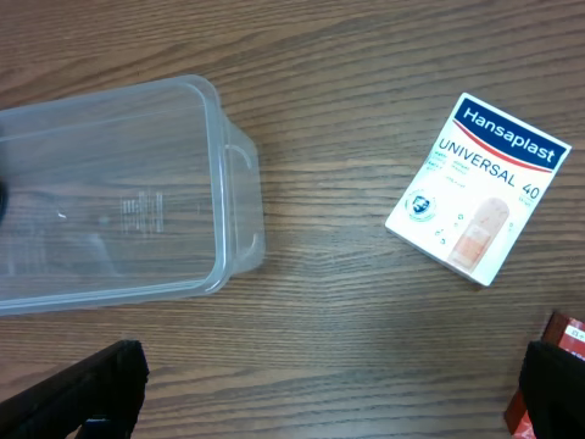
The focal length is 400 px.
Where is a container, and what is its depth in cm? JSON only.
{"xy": [124, 164], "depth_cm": 35.6}
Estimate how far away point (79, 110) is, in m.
0.264
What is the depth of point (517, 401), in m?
0.274
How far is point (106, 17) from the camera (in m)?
0.373
